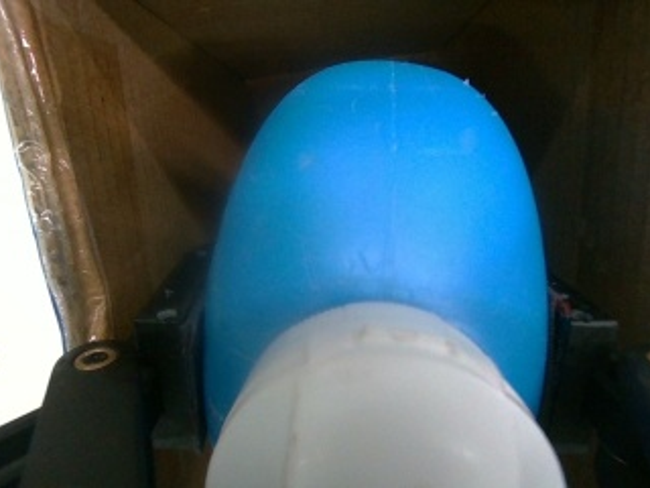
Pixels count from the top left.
* **deeper object, point 569,310 vs point 31,271:** Point 31,271
* **point 287,230 camera distance:** 73 millimeters
* **point 256,224 camera distance:** 75 millimeters
* **point 256,224 distance from point 287,230:** 6 millimeters
* **distance camera to point 163,373:** 73 millimeters
* **range point 569,310 to point 169,350:** 70 millimeters
* **camera-to-point 169,350 distance:** 72 millimeters
* **point 82,275 camera distance:** 89 millimeters
